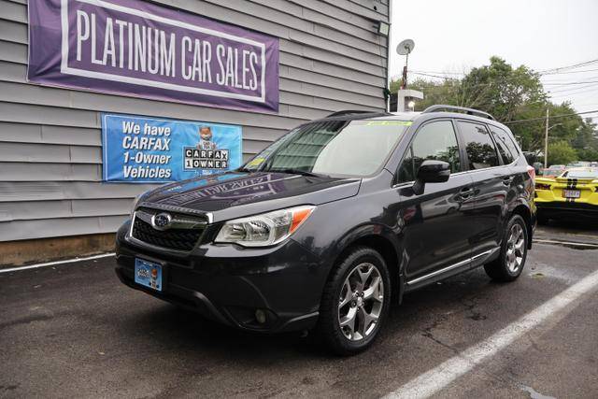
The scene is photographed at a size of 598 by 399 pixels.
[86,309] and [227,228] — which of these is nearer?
[227,228]

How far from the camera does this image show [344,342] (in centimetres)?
294

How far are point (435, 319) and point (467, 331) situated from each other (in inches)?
12.0

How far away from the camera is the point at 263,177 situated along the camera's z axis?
3512mm

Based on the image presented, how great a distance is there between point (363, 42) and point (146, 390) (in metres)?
8.52

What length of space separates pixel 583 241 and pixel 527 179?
3330 millimetres

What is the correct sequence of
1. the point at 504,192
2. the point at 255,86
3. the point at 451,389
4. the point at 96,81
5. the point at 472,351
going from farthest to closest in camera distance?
the point at 255,86
the point at 96,81
the point at 504,192
the point at 472,351
the point at 451,389

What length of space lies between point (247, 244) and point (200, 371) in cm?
83

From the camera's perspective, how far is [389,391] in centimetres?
260

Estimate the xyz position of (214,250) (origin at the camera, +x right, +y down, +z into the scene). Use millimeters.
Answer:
(-472, 287, 2641)

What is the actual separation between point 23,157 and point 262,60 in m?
3.85

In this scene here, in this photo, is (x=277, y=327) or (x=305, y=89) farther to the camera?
(x=305, y=89)

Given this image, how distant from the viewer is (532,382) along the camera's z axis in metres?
2.75

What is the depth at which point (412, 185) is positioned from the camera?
3.46 meters

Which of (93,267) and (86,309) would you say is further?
(93,267)

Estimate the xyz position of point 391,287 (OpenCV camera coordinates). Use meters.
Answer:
(0.65, 0.62, 3.36)

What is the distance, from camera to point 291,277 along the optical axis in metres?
2.64

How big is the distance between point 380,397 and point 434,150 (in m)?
2.08

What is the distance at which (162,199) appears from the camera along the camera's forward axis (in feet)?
10.2

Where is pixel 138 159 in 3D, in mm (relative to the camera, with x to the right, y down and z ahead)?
(-2110, -529, 6227)

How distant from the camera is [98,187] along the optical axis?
5895 mm

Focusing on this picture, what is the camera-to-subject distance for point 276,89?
7.89 meters

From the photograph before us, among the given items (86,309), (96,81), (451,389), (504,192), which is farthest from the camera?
(96,81)
